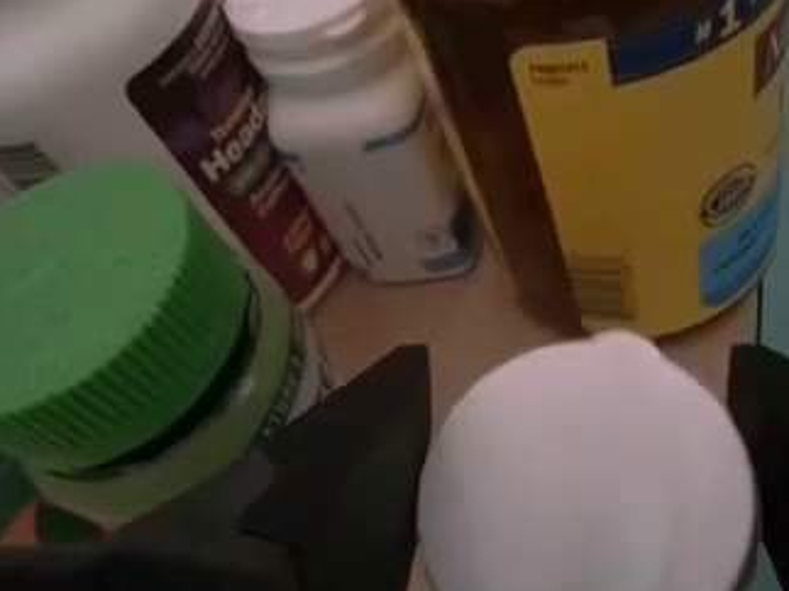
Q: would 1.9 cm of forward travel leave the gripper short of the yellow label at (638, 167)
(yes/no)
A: Yes.
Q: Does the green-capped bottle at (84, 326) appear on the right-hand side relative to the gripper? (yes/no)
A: No.
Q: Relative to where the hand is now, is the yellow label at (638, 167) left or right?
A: Right.
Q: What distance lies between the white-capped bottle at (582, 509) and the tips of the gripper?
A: 0.03 m.
